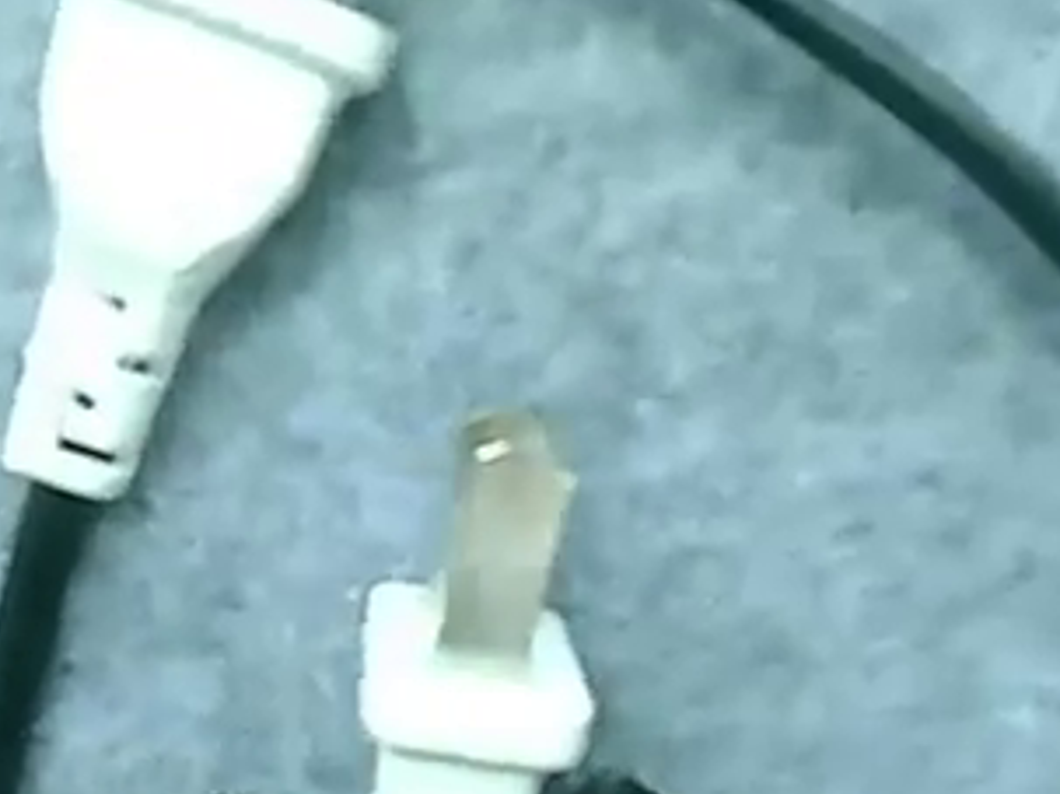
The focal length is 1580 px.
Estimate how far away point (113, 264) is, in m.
0.13
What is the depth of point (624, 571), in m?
0.14
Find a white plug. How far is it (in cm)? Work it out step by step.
Position in the image: (201, 78)
Edges: (44, 105), (330, 127)
Size in pixels = sqrt((330 - 44)**2 + (127 - 105)**2) = 287 px
Physical size ~ 2.3 cm
Distance from the camera = focal length * physical size / size in pixels = 1580 * 2.3 / 287 = 12.7 cm
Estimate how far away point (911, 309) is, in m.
0.13
